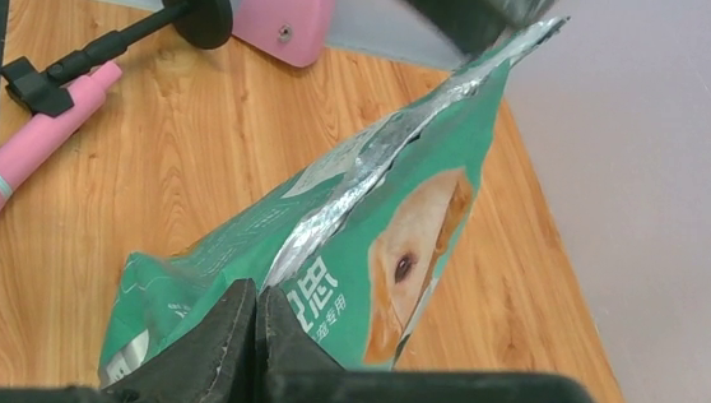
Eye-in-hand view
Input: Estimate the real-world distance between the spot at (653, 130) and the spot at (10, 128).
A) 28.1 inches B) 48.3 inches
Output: A
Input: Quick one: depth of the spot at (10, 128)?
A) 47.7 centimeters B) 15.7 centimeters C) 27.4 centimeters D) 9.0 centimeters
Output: A
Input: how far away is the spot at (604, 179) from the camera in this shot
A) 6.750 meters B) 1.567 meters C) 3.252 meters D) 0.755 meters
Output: D
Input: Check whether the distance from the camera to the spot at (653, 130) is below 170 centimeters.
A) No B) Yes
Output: B
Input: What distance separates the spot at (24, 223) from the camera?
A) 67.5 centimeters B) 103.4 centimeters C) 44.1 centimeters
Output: C
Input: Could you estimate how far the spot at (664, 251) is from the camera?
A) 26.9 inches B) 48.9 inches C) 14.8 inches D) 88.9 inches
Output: A
